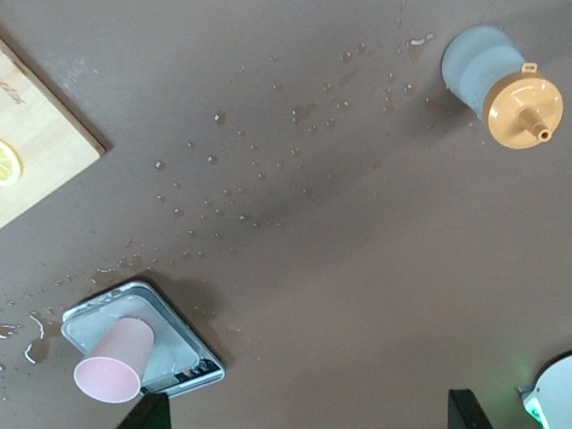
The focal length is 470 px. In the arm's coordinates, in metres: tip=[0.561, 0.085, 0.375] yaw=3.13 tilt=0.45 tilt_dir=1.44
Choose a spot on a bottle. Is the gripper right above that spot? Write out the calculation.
Bottle: at (500, 88)
Where the gripper would land: (347, 87)
Gap right in the picture ≈ 0.115 m
Gap up in the picture ≈ 0.042 m
Picture right, in the arm's axes = (cos(yaw), sin(yaw)) = (cos(3.13), sin(3.13)) = (-1.000, 0.012)
Picture up, in the arm's axes = (-sin(yaw), cos(yaw)) = (-0.012, -1.000)
Move = gap right · picture right + gap up · picture up = 0.115 · (-1.000, 0.012) + 0.042 · (-0.012, -1.000) = (-0.116, -0.041) m
Goal = tip + move = (0.561, 0.085) + (-0.116, -0.041) = (0.445, 0.044) m
Distance to move = √((-0.116)² + (-0.041)²) = 0.123 m
Lined up (within 0.02 m)? 0.123 ≥ 0.02, so no
